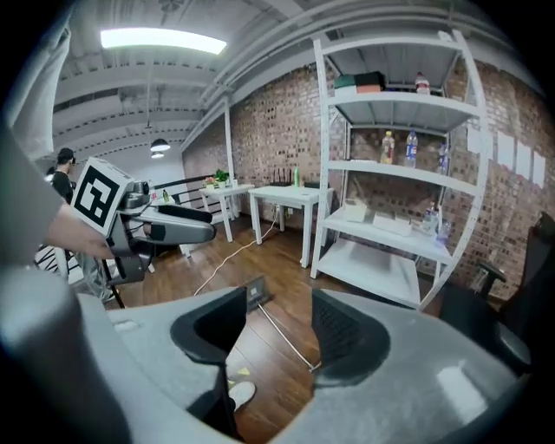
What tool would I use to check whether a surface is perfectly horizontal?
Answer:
A spirit level
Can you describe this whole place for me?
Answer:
This is an indoor room with a brown wooden floor, a brick wall and a pale ceiling with exposed pipes and beams. White furniture stands along the wall, some of it holding bottles and other small items. Gripper jaws fill the foreground, and a person in a cap is in the background on the left.
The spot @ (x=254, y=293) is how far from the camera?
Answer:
0.960 m
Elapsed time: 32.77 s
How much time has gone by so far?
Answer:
So far, 32.77 s have gone by.
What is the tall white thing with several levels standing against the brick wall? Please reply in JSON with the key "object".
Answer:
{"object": "shelving unit"}
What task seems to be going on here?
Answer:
Someone seems to be using hand-held grippers, perhaps to record handling of objects, though nothing is clearly being gripped yet.
